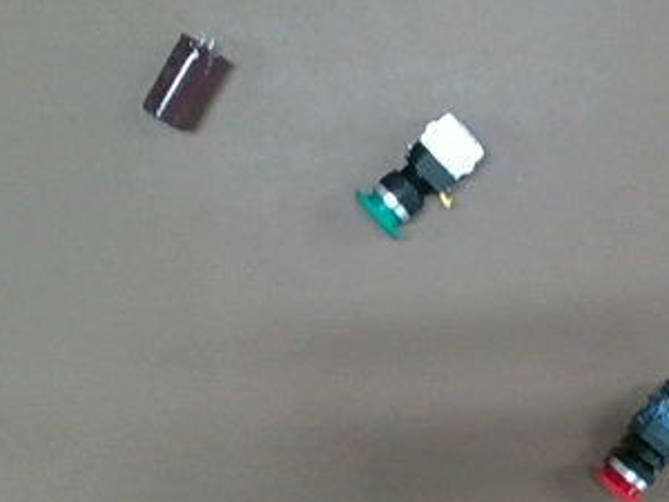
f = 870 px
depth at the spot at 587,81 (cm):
52.0
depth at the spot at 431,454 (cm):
55.0
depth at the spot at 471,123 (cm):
53.1
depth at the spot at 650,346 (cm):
52.7
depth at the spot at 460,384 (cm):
54.4
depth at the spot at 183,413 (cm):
56.8
